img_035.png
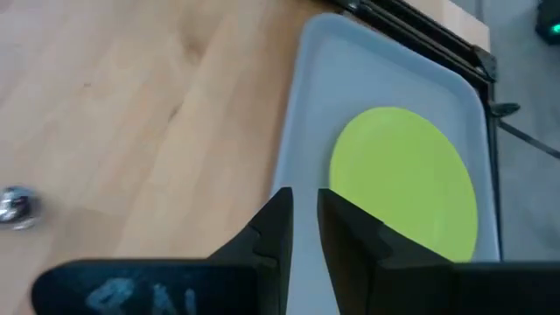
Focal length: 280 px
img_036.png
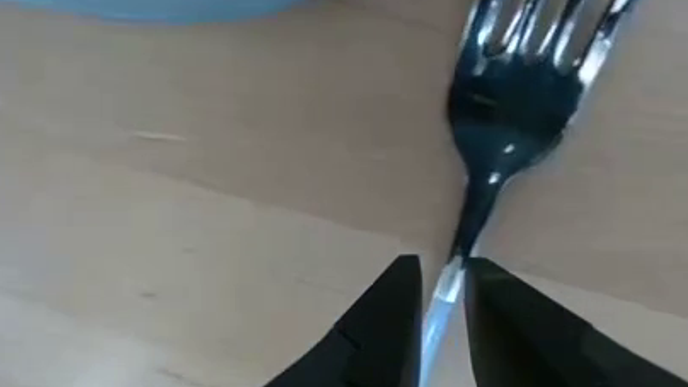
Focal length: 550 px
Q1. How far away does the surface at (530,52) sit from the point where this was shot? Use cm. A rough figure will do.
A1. approx. 9 cm

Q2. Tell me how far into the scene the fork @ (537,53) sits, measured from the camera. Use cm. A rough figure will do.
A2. approx. 9 cm

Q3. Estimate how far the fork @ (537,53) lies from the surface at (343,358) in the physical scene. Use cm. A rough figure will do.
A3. approx. 6 cm

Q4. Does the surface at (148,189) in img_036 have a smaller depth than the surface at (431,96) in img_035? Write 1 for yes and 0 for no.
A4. 1

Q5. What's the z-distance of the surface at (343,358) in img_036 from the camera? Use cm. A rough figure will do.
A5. approx. 6 cm

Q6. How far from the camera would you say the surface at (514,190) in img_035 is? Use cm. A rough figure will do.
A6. approx. 198 cm

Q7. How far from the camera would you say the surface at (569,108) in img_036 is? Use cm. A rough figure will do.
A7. approx. 10 cm

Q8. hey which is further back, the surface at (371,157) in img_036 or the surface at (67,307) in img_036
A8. the surface at (67,307) in img_036

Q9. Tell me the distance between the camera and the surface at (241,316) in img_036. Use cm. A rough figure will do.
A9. approx. 14 cm

